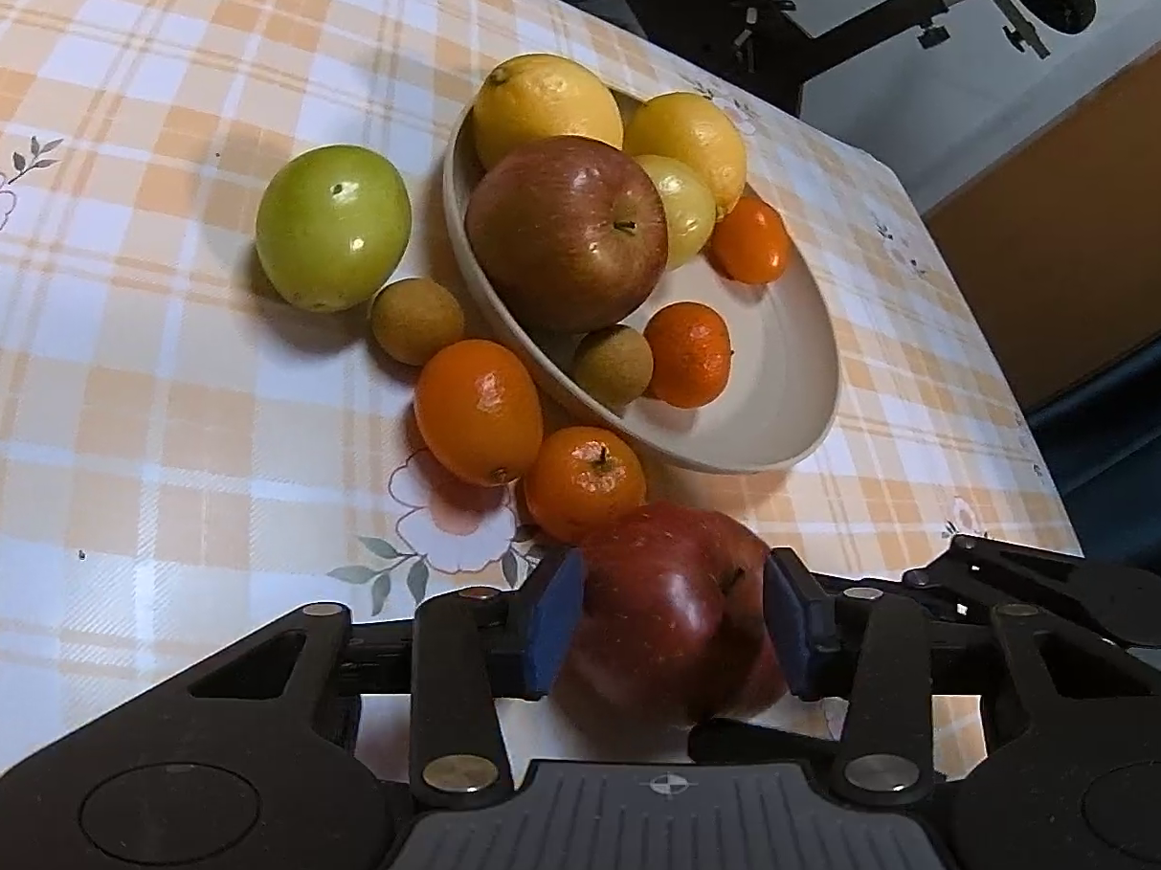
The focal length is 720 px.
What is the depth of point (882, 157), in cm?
139.2
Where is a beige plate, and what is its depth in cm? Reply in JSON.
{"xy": [772, 412], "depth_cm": 29.9}
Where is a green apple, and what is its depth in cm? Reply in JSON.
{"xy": [331, 227], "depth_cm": 16.7}
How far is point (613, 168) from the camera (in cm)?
20.9
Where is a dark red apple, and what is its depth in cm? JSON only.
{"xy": [566, 222], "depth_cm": 19.5}
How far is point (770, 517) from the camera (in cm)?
28.1
